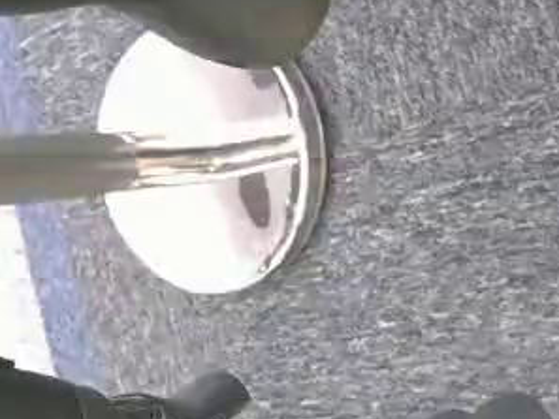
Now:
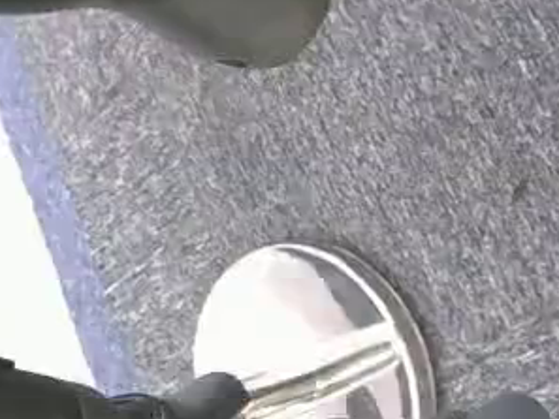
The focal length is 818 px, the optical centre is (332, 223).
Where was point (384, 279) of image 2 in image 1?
[298, 67]
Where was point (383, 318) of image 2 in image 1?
[290, 110]
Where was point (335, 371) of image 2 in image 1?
[234, 151]
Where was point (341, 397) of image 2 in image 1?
[236, 177]
